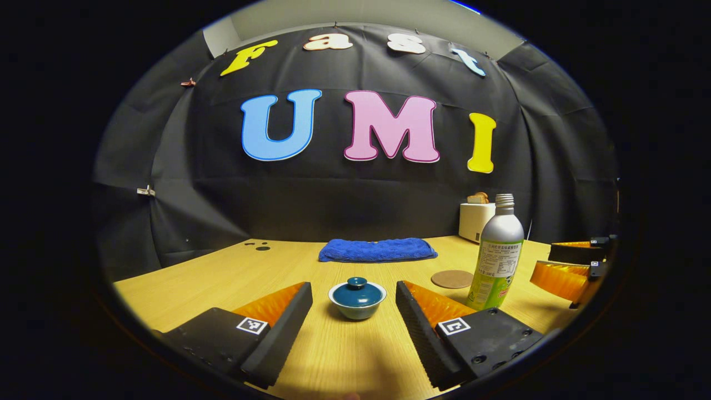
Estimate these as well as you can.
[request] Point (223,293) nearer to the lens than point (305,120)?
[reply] Yes.
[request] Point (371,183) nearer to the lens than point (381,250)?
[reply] No.
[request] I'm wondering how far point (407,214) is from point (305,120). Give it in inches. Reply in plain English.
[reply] Measured point to point, point (305,120) and point (407,214) are 21.8 inches apart.
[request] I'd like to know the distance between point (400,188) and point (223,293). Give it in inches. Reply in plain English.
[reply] Point (400,188) and point (223,293) are 25.8 inches apart.
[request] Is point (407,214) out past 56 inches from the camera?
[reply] No.
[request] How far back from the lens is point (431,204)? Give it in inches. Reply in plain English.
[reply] Point (431,204) lies at roughly 26.9 inches from the camera.
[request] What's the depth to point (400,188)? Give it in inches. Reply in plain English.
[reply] The range from the camera to point (400,188) is 26.0 inches.
